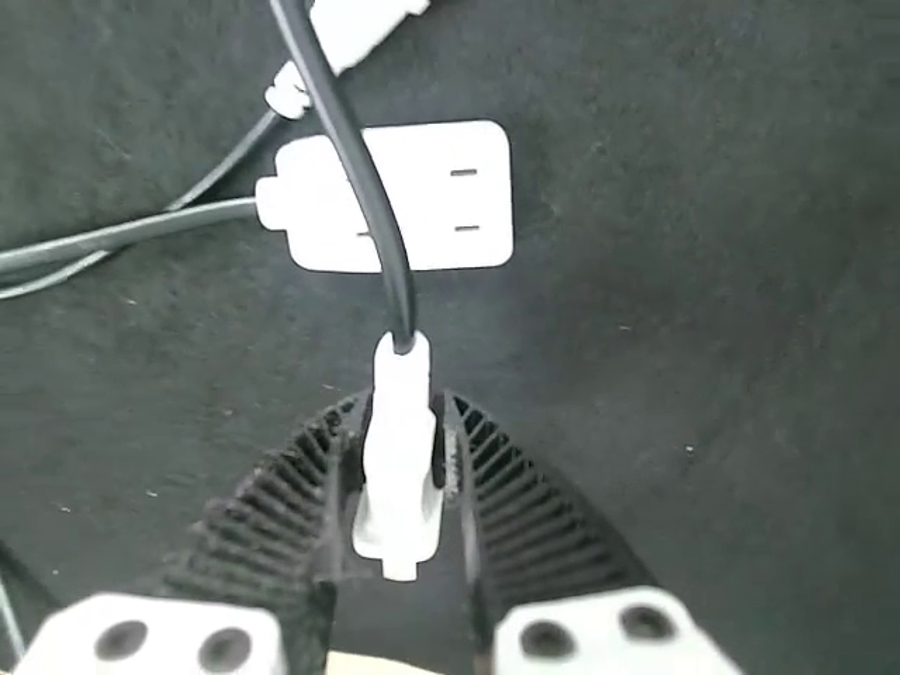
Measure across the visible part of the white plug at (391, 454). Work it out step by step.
Actual size ≈ 1.3 cm
Edges: (363, 451), (431, 459)
Size in the image = sqrt((431 - 363)^2 + (459 - 451)^2) = 68 px
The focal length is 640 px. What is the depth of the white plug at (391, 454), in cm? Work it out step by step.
Depth = focal length * actual size / size in the image = 640 * 1.3 / 68 = 12.2 cm
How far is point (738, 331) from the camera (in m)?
0.166
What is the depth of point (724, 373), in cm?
17.0
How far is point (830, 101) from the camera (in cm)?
14.7
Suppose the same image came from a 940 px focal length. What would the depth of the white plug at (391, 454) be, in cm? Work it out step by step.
Depth = focal length * actual size / size in the image = 940 * 1.3 / 68 = 18.0 cm
